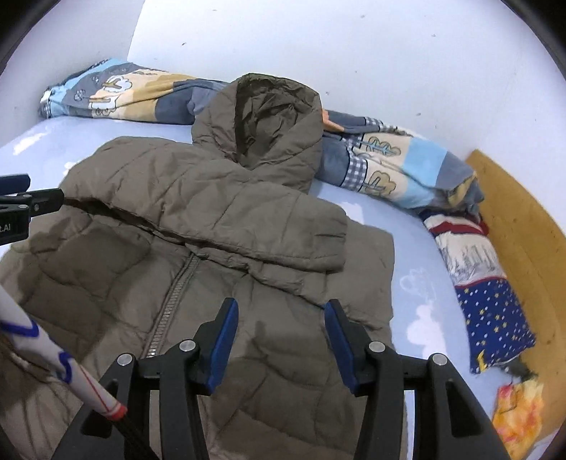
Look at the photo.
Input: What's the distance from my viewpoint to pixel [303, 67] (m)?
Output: 0.754 m
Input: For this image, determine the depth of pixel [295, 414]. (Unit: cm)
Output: 13.0 cm
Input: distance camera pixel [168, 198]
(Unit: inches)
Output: 8.3 in
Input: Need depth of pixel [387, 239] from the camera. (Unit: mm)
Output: 331 mm
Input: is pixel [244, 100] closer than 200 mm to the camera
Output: no
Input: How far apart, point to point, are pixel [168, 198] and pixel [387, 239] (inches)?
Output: 12.5 in
